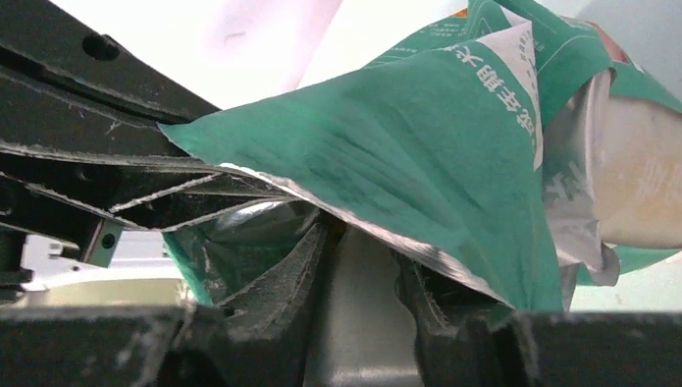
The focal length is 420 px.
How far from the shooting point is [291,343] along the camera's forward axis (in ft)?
0.232

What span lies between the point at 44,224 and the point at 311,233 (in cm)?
10.3

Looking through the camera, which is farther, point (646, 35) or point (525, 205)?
point (646, 35)

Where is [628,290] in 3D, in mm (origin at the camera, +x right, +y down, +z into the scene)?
(216, 73, 305)

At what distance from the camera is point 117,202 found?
0.157m

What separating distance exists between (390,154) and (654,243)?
200 mm

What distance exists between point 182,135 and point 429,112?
6.9 cm

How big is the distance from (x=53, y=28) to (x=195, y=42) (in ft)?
1.930

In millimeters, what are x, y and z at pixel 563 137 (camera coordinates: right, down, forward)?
(85, -22, 155)

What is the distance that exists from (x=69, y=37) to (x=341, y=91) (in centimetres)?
8.3

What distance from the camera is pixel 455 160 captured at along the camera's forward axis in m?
0.106

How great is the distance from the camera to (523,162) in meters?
0.115

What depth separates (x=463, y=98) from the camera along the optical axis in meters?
0.116

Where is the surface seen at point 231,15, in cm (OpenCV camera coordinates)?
(-16.8, -27.5, 64.9)

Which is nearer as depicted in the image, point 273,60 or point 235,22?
point 235,22

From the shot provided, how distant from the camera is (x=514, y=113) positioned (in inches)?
4.76

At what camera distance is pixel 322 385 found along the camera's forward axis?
76 mm

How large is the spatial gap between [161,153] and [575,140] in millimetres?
144

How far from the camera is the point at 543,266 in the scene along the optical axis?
0.346 ft

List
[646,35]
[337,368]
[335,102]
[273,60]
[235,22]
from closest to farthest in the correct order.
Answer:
1. [337,368]
2. [335,102]
3. [646,35]
4. [235,22]
5. [273,60]

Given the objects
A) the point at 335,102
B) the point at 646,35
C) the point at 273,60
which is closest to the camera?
the point at 335,102

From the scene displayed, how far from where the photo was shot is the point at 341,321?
0.091 metres

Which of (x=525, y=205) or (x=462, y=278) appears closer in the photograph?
(x=462, y=278)
